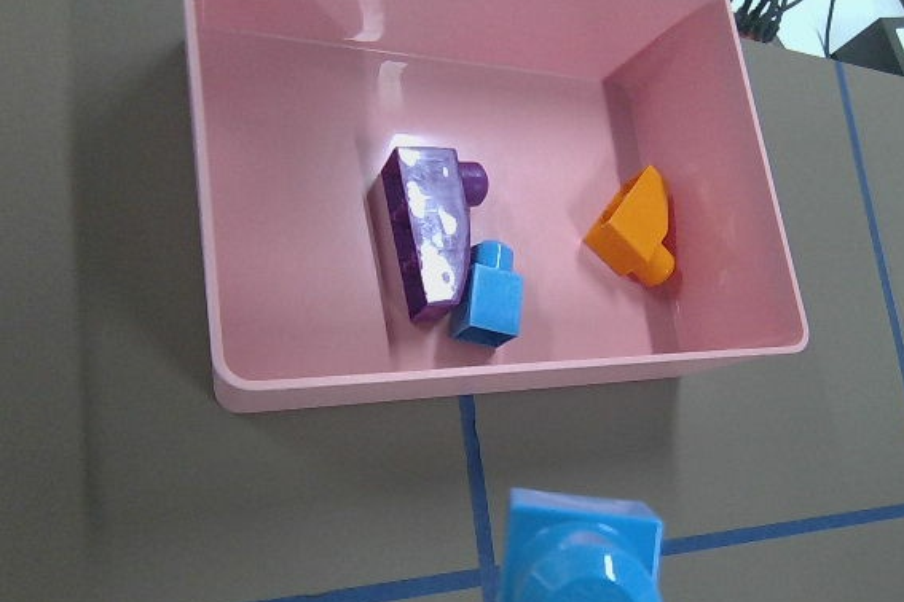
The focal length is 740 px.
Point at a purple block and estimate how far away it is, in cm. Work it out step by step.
Position in the image: (431, 187)
Endpoints: (428, 146), (458, 301)
Span in the image = sqrt((458 - 428)^2 + (301 - 146)^2) = 158 px
True span: about 9.3 cm
Depth = focal length * true span / span in the image = 740 * 9.3 / 158 = 43.6 cm
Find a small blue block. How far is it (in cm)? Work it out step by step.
Position in the image: (487, 317)
Endpoints: (480, 342), (503, 245)
Span in the image = sqrt((503 - 480)^2 + (342 - 245)^2) = 100 px
True span: about 6.0 cm
Depth = focal length * true span / span in the image = 740 * 6.0 / 100 = 44.4 cm
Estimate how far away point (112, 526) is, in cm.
34.4
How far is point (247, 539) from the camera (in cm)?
36.9
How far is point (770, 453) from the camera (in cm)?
53.1
